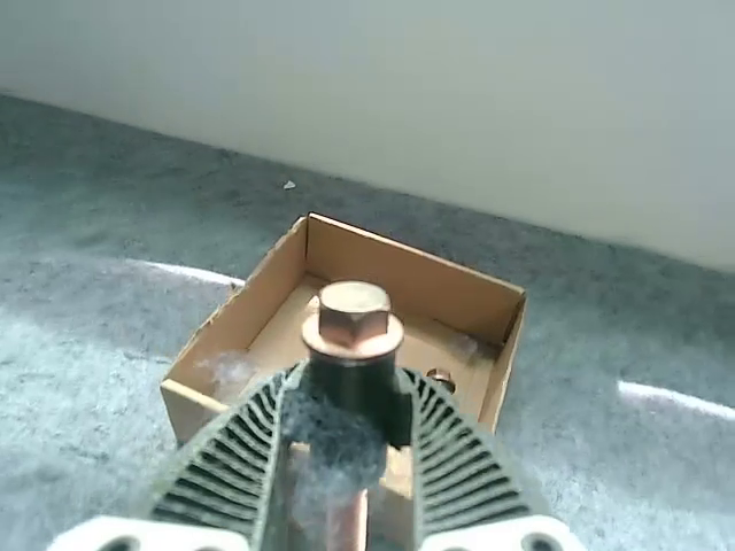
Prompt: Camera-to-copper bolt located at (353, 321) range in cm?
Response: 10.2

Prompt: Camera-to-pale wall located at (459, 92) range in cm?
Response: 40.2

Prompt: Camera-to-point (481, 493) range in cm?
Response: 8.5

Prompt: Camera-to-point (54, 48) range in cm?
Response: 46.9

Prompt: Camera-to-point (148, 30) range in cm?
Response: 43.5

Prompt: Camera-to-box located at (379, 258) range in cm?
Response: 34.8

